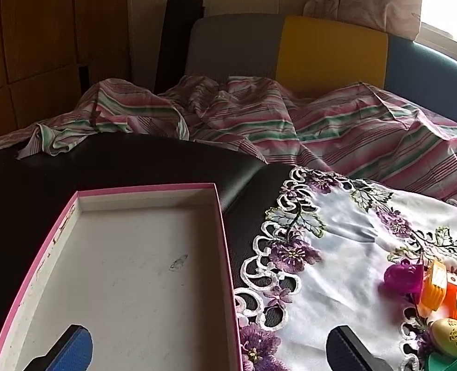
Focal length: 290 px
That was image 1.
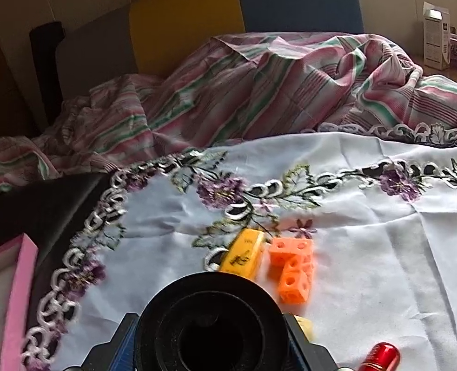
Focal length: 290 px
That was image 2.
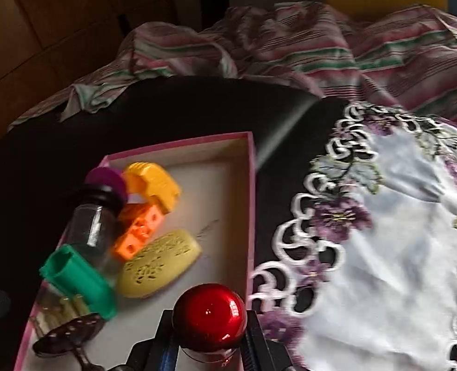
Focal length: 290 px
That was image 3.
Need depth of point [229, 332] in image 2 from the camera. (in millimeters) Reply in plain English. The picture puts point [229, 332] in image 2 at a depth of 93 millimetres.
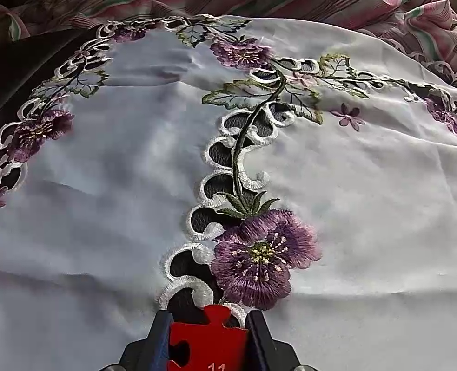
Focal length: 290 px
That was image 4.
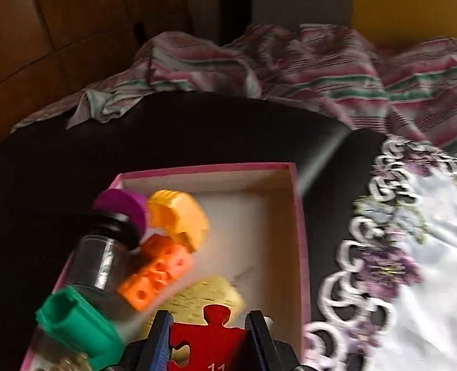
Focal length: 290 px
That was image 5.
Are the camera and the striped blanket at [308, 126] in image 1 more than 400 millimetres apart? yes
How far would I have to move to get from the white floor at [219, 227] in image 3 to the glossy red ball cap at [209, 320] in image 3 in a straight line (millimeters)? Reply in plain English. The distance of the white floor at [219, 227] in image 3 from the glossy red ball cap at [209, 320] in image 3 is about 168 millimetres.
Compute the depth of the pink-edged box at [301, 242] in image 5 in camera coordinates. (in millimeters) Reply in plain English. From where the picture was taken, the pink-edged box at [301, 242] in image 5 is about 198 millimetres away.
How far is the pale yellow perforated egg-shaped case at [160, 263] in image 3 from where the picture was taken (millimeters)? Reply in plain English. The camera sees the pale yellow perforated egg-shaped case at [160, 263] in image 3 at a depth of 211 millimetres.
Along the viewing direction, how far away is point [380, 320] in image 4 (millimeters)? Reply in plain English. In camera coordinates, point [380, 320] in image 4 has a depth of 123 millimetres.
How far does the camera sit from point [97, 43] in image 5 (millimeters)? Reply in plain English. The camera sees point [97, 43] in image 5 at a depth of 976 millimetres.
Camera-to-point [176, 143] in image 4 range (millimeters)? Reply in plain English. In camera coordinates, point [176, 143] in image 4 has a depth of 185 millimetres.
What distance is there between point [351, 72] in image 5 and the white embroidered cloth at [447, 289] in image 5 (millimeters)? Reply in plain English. distance from point [351, 72] in image 5 to the white embroidered cloth at [447, 289] in image 5 is roughly 493 millimetres
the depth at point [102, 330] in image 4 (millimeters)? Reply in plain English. Relative to the camera, point [102, 330] in image 4 sits at a depth of 110 millimetres.
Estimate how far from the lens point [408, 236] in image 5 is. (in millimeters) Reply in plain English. The range from the camera to point [408, 236] in image 5 is 228 millimetres.
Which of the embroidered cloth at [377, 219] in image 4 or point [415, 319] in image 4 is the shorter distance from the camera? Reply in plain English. Comparing the embroidered cloth at [377, 219] in image 4 with point [415, 319] in image 4, the nearer to the camera is point [415, 319] in image 4.
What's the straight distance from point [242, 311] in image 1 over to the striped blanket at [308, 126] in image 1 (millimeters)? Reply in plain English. Straight-line distance, point [242, 311] in image 1 to the striped blanket at [308, 126] in image 1: 597 millimetres.
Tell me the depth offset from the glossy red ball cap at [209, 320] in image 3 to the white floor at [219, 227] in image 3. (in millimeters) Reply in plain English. The extra depth of the white floor at [219, 227] in image 3 over the glossy red ball cap at [209, 320] in image 3 is 167 millimetres.
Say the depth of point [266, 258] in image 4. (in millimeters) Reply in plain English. Seen from the camera, point [266, 258] in image 4 lies at a depth of 140 millimetres.
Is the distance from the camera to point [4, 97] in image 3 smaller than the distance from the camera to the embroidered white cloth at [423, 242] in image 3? no
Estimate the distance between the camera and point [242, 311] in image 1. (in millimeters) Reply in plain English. Along the camera's viewing axis, point [242, 311] in image 1 is 232 millimetres out.
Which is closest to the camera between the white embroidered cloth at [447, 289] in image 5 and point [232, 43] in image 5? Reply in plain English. Checking the white embroidered cloth at [447, 289] in image 5 against point [232, 43] in image 5, the one with less depth is the white embroidered cloth at [447, 289] in image 5.
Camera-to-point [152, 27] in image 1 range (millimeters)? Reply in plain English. Measured from the camera, point [152, 27] in image 1 is 1356 millimetres away.
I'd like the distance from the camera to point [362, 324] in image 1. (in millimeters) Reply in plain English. From the lens, point [362, 324] in image 1 is about 227 millimetres away.
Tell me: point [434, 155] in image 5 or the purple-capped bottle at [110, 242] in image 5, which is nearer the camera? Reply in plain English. The nearer to the camera, of point [434, 155] in image 5 and the purple-capped bottle at [110, 242] in image 5, is the purple-capped bottle at [110, 242] in image 5.
